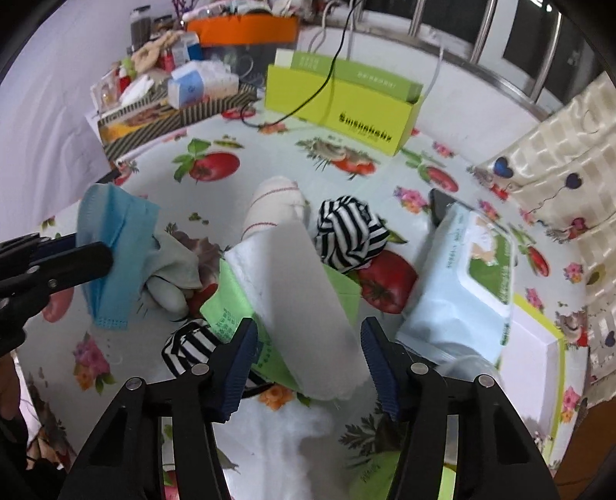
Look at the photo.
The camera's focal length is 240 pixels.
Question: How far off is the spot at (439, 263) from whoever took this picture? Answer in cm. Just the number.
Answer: 15.3

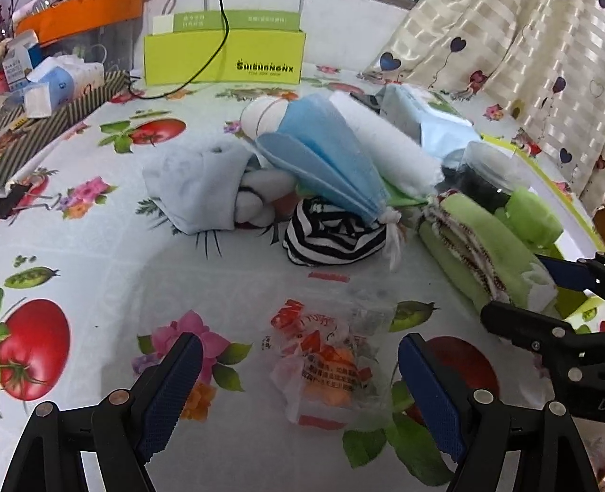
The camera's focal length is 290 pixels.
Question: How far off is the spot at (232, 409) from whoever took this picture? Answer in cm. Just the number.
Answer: 11.2

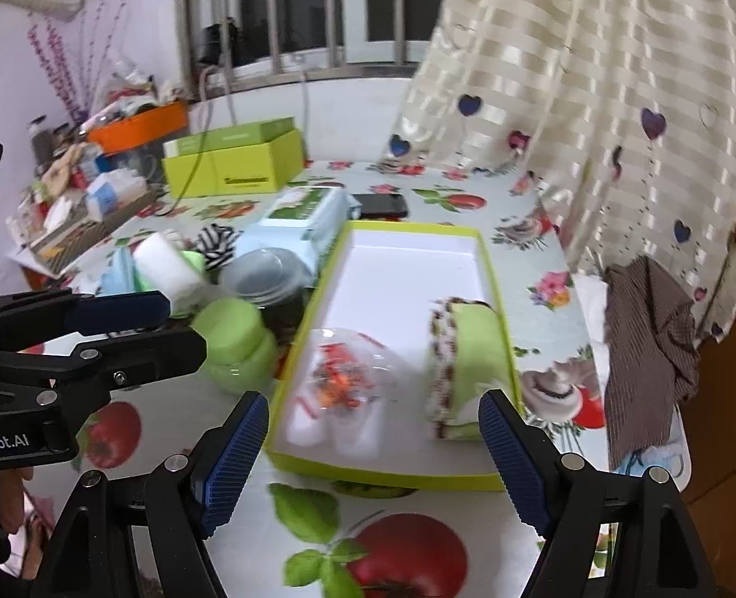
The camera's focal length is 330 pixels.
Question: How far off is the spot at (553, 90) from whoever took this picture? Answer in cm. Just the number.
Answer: 41.7

